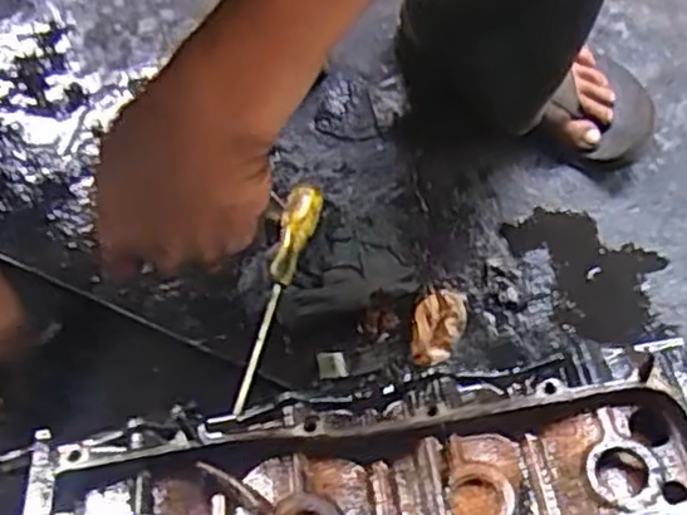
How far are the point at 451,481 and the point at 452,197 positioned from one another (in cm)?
36.5

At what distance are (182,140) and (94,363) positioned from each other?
514 millimetres

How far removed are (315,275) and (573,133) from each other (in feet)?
0.982

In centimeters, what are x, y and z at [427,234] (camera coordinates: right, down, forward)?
(8.6, -2.4, 80.7)

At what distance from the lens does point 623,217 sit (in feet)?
2.617

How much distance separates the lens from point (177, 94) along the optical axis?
0.341 metres

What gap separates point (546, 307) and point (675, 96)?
27.6 cm

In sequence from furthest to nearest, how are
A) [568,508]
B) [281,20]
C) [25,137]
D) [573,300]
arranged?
1. [25,137]
2. [573,300]
3. [568,508]
4. [281,20]

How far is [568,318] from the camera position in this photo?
77.1 centimetres

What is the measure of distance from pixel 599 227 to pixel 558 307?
0.096 metres

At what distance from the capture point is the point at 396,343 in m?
0.778

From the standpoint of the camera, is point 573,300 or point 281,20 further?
point 573,300

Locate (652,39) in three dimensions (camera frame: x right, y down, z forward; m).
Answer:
(0.338, -0.239, 0.846)

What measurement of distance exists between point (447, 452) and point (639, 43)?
21.47 inches

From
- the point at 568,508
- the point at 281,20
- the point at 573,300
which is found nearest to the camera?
the point at 281,20

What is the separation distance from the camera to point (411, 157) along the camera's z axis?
825 millimetres

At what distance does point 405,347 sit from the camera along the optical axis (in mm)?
777

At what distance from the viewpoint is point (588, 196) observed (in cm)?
80.6

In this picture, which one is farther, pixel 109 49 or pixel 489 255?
pixel 109 49

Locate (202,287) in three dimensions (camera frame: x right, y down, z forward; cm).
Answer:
(-13.8, 3.0, 80.8)

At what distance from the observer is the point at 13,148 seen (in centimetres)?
85.9

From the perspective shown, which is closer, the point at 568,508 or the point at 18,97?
the point at 568,508

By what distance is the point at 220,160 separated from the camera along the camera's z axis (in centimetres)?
35.6
